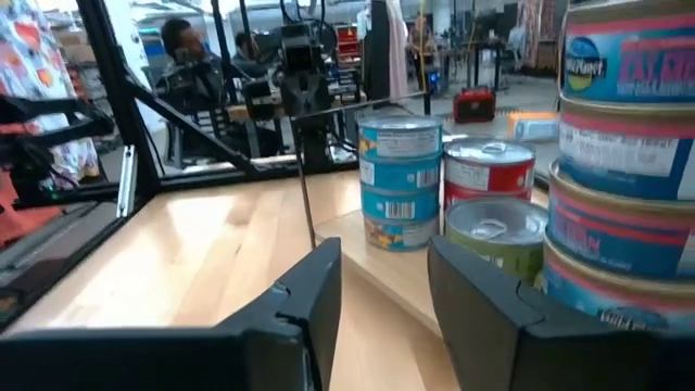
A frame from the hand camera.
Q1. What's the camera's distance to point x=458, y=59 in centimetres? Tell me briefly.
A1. Roughly 502.1 cm.

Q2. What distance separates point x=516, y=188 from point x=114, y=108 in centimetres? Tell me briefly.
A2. Best guess: 77.8 cm.

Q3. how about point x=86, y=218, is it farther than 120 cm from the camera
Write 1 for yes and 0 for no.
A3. 0

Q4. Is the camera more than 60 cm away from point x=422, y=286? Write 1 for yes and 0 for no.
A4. 0

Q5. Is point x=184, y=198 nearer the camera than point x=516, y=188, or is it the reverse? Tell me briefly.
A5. Point x=516, y=188, it seems.

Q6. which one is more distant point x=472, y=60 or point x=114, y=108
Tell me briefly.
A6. Point x=472, y=60 sits farther back.

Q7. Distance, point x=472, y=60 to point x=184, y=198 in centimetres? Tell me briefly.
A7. They're about 506.1 cm apart.

